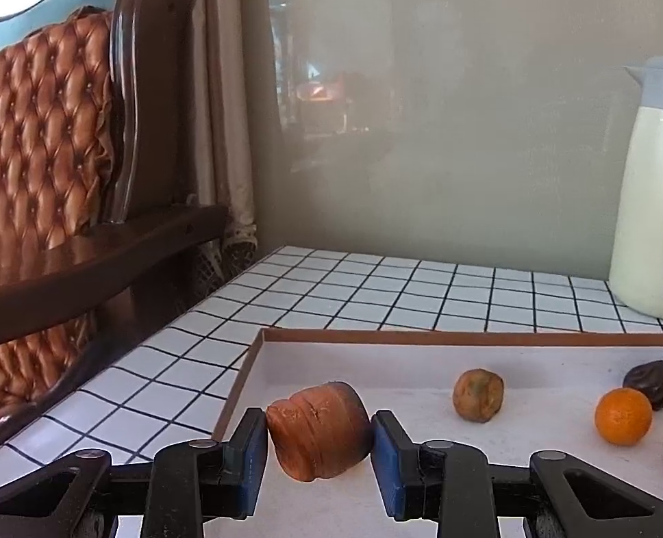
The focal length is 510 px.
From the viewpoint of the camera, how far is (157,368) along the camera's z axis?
0.399 meters

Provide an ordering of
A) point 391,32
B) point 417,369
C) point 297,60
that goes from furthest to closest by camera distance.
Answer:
point 297,60 > point 391,32 > point 417,369

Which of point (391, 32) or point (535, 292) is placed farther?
point (391, 32)

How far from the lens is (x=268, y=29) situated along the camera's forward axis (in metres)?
0.672

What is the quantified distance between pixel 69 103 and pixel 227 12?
246mm

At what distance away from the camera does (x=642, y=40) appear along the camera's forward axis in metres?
0.506

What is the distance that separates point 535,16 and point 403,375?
0.481 m

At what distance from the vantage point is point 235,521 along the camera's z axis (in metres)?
0.244

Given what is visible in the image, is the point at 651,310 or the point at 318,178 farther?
the point at 318,178

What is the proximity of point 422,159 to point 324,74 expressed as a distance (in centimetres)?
17.8

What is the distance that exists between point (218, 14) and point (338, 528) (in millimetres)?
641

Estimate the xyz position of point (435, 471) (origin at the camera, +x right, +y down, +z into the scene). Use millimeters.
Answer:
(22, 42, 99)

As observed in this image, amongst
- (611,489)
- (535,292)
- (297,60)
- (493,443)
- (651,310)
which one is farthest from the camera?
(297,60)

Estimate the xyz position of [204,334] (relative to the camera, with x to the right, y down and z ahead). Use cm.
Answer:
(-11.7, 6.0, 46.2)

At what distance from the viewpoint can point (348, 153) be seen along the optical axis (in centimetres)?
69.1

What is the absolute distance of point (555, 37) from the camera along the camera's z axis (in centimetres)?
54.8

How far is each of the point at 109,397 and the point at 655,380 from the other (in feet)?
1.338

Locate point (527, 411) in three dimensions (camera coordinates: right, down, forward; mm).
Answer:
(138, 98, 331)

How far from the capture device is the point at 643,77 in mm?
444

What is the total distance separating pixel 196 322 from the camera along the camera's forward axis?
483 millimetres

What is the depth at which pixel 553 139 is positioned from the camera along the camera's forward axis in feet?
1.931

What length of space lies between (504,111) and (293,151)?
29.7 centimetres

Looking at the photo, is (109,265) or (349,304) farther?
(349,304)
